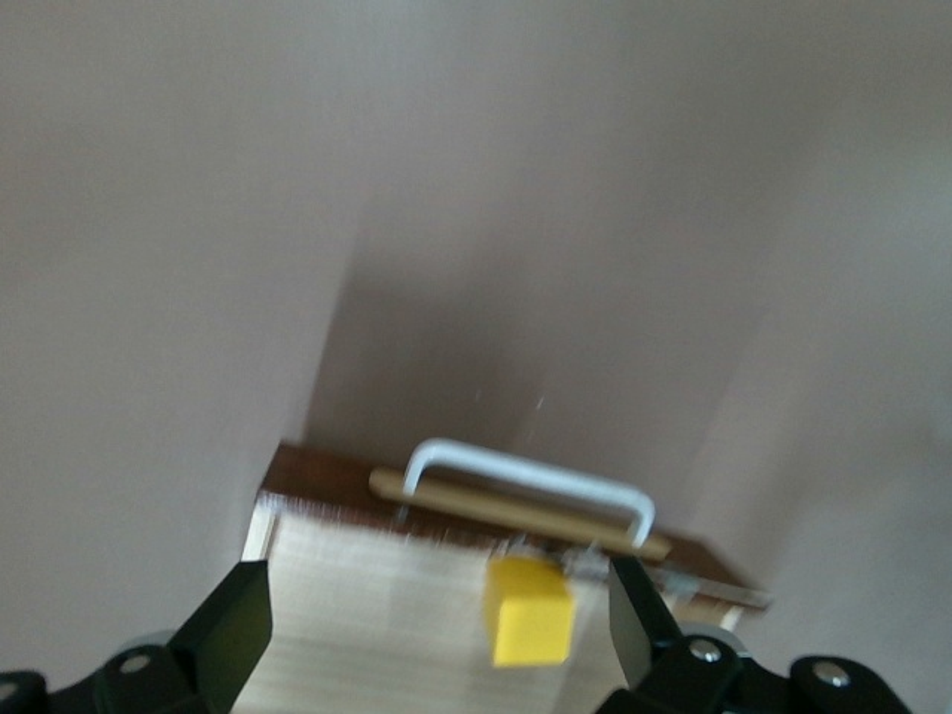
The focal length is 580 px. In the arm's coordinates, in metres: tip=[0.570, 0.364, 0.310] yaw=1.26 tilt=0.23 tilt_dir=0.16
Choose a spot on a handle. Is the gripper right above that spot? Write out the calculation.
Handle: pixel (503, 467)
Spot straight below the gripper: (420, 312)
Error right in the image ≈ 0.044 m
Error up in the image ≈ -0.065 m
Image right, in the arm's axes = (cos(yaw), sin(yaw)) = (cos(1.26), sin(1.26)) = (0.306, 0.952)
Image up, in the arm's axes = (-sin(yaw), cos(yaw)) = (-0.952, 0.306)
Move = error right · image right + error up · image up = 0.044 · (0.306, 0.952) + (-0.065) · (-0.952, 0.306) = (0.075, 0.022) m
Goal = tip + move = (0.570, 0.364) + (0.075, 0.022) = (0.645, 0.386) m
Length of the move = √(0.075² + 0.022²) = 0.078 m
Lined up (within 0.02 m)? 0.078 ≥ 0.02, so no
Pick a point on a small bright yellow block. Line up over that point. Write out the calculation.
Small bright yellow block: pixel (527, 598)
Spot straight below the gripper: (420, 312)
Error right in the image ≈ 0.056 m
Error up in the image ≈ -0.149 m
Image right, in the arm's axes = (cos(yaw), sin(yaw)) = (cos(1.26), sin(1.26)) = (0.306, 0.952)
Image up, in the arm's axes = (-sin(yaw), cos(yaw)) = (-0.952, 0.306)
Move = error right · image right + error up · image up = 0.056 · (0.306, 0.952) + (-0.149) · (-0.952, 0.306) = (0.159, 0.008) m
Goal = tip + move = (0.570, 0.364) + (0.159, 0.008) = (0.729, 0.372) m
Length of the move = √(0.159² + 0.008²) = 0.159 m
Lined up to begin with (within 0.02 m)? 0.159 ≥ 0.02, so no
